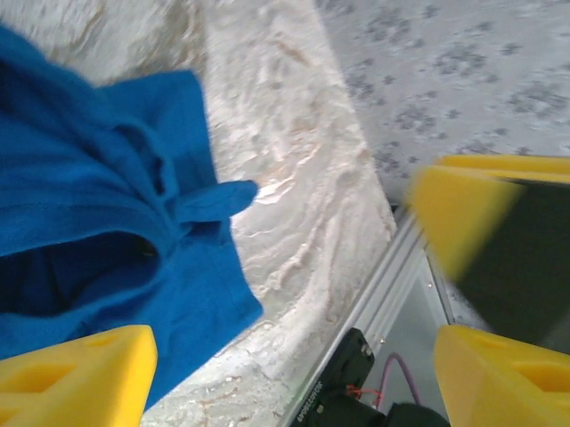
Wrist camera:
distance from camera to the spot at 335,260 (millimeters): 386
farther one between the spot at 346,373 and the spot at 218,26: spot at 346,373
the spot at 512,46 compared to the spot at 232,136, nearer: spot at 232,136
